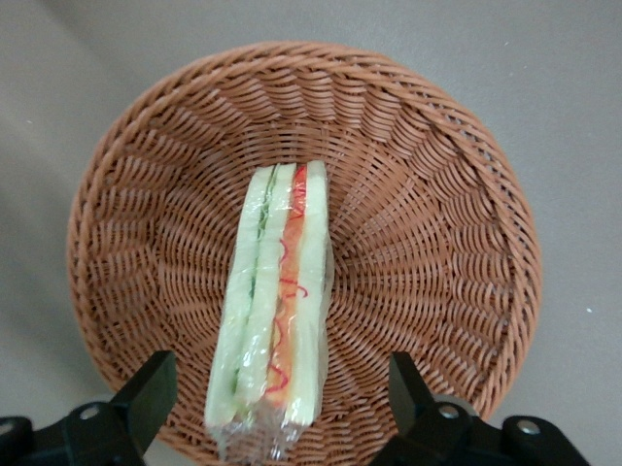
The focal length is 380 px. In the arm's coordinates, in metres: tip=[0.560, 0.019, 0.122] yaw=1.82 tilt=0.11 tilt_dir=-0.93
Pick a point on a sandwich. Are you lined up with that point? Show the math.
Sandwich: pixel (277, 311)
Spot straight below the gripper: (290, 342)
Offset right in the picture: about -0.008 m
Offset up in the picture: about 0.011 m
Picture right, in the arm's axes = (cos(yaw), sin(yaw)) = (cos(1.82), sin(1.82)) = (-0.247, 0.969)
Picture up, in the arm's axes = (-sin(yaw), cos(yaw)) = (-0.969, -0.247)
Move = offset right * picture right + offset up * picture up = -0.008 * (-0.247, 0.969) + 0.011 * (-0.969, -0.247) = (-0.009, -0.010) m
Target = tip + move = (0.560, 0.019) + (-0.009, -0.010) = (0.551, 0.009) m
Distance to move = sqrt((-0.009)^2 + (-0.010)^2) = 0.013 m
Lined up (within 0.02 m)? 0.013 < 0.02, so yes
